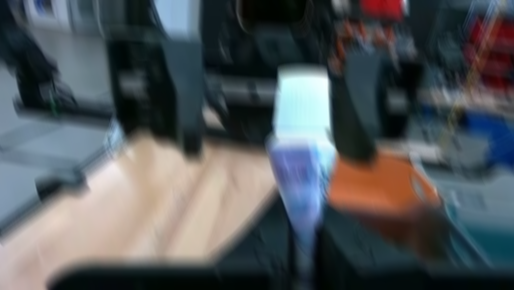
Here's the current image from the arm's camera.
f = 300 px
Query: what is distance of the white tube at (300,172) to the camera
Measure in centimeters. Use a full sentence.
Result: The camera sees the white tube at (300,172) at a depth of 8 centimetres.
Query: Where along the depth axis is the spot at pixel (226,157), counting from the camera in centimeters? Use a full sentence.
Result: Along the camera's viewing axis, the spot at pixel (226,157) is 59 centimetres out.
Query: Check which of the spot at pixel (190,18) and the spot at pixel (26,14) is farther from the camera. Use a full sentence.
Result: Looking at the spot at pixel (190,18) and the spot at pixel (26,14), the one further back is the spot at pixel (26,14).
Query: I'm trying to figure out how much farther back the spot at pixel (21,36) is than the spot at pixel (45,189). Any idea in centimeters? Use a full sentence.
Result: In this image, the spot at pixel (21,36) is behind the spot at pixel (45,189) by roughly 19 centimetres.
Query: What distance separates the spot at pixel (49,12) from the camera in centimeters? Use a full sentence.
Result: The spot at pixel (49,12) has a depth from the camera of 489 centimetres.
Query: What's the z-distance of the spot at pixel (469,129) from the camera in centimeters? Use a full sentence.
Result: The camera is separated from the spot at pixel (469,129) by 357 centimetres.
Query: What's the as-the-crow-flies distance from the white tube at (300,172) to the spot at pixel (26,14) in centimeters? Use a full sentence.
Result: The Euclidean distance from the white tube at (300,172) to the spot at pixel (26,14) measures 658 centimetres.
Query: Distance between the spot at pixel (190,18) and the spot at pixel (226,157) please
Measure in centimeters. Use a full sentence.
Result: Measured point to point, the spot at pixel (190,18) and the spot at pixel (226,157) are 414 centimetres apart.
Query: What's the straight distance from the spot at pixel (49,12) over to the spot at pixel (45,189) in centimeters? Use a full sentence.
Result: Measured in 3D, the distance from the spot at pixel (49,12) to the spot at pixel (45,189) is 585 centimetres.
